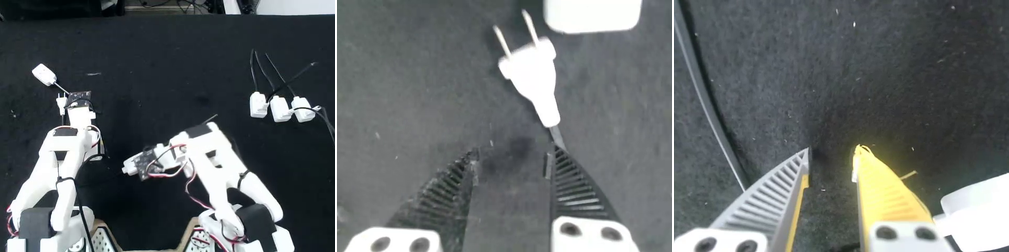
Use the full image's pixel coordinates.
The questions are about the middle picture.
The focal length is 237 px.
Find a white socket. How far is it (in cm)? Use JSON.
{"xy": [592, 15], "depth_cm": 9.3}
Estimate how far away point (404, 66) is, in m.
0.112
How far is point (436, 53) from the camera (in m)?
0.110
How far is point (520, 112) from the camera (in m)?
0.127
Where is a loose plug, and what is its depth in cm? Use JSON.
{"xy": [533, 78], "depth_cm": 10.7}
